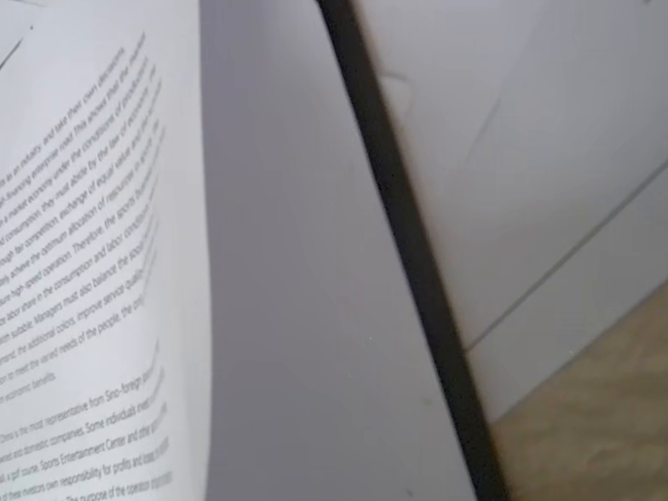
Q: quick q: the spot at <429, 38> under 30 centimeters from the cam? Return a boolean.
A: True
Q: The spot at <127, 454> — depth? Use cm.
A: 14.9 centimeters
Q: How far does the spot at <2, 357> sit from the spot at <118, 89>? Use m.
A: 0.099 meters
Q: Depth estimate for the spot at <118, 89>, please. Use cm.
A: 15.8 centimeters
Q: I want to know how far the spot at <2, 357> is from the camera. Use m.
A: 0.182 meters
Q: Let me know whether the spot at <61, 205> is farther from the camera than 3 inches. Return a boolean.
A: True
